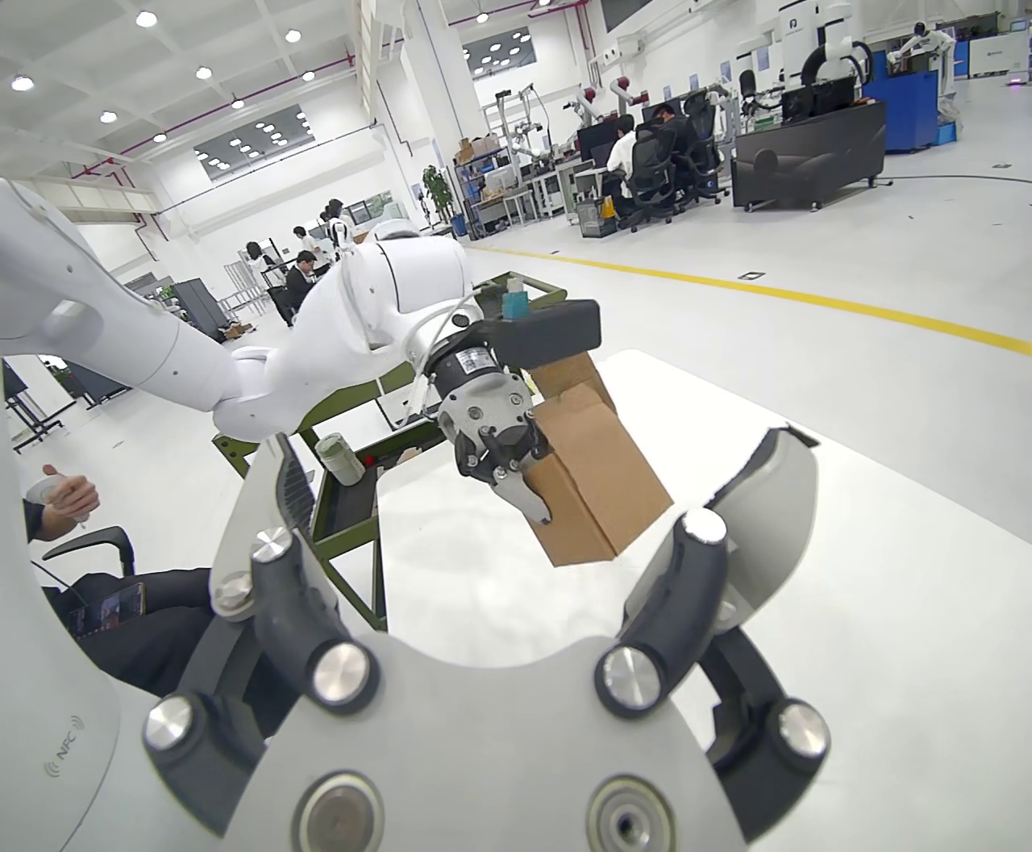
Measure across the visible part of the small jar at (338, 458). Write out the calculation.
Physical size ~ 14.6 cm
Edges: (323, 437), (356, 482)
Apparent size = sqrt((356 - 323)**2 + (482 - 437)**2) = 56 px
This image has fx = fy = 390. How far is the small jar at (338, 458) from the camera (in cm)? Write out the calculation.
Distance from the camera = focal length * physical size / apparent size = 390 * 14.6 / 56 = 101.7 cm
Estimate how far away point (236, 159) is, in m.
5.78
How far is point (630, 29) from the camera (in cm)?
568.1
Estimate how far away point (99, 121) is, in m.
4.76
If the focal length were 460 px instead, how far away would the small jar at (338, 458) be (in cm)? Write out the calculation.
Distance from the camera = focal length * physical size / apparent size = 460 * 14.6 / 56 = 119.9 cm
